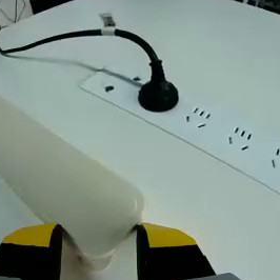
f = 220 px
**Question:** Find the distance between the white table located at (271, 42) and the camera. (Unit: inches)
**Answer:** 12.5

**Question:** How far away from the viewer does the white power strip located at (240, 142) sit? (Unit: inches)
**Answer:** 6.7

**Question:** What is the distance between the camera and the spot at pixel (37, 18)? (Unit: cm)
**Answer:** 48.3

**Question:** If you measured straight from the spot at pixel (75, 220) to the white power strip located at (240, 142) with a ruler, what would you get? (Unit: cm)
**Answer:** 13.7

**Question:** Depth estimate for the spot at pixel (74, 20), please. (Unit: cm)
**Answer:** 42.0

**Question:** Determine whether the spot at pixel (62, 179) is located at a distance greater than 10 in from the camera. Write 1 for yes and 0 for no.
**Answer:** 0

